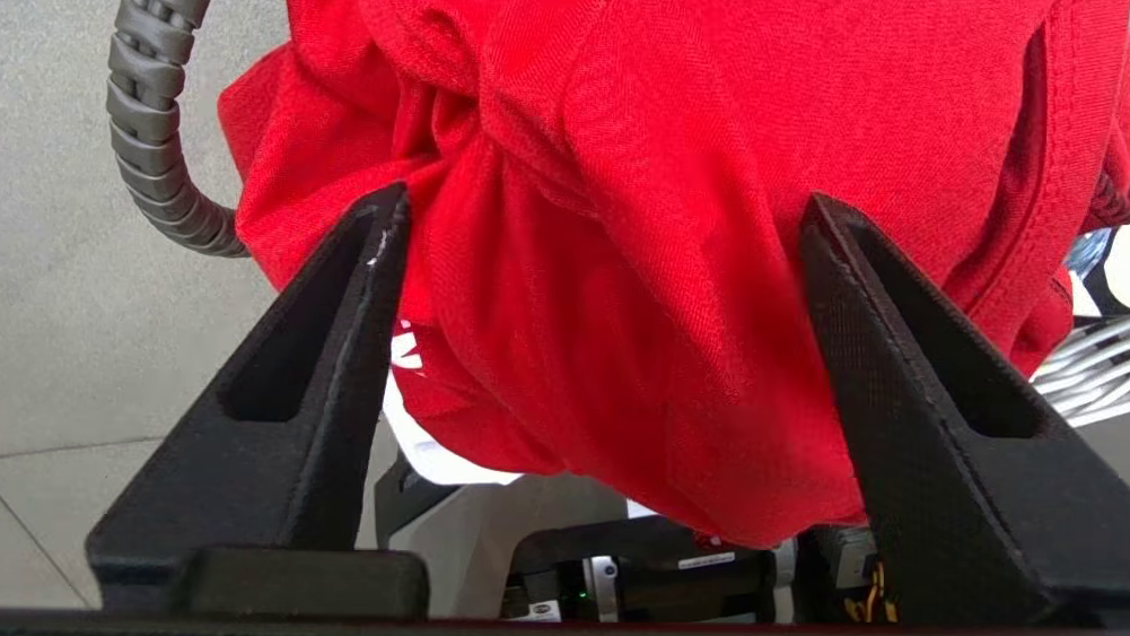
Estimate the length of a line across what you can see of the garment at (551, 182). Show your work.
True span ≈ 16.2 cm
Endpoints: (243, 177), (1094, 191)
Span in the image = √((1094 - 243)² + (191 - 177)²) = 851 px
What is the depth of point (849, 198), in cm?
11.9
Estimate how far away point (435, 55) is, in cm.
13.2
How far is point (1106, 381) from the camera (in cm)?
29.9
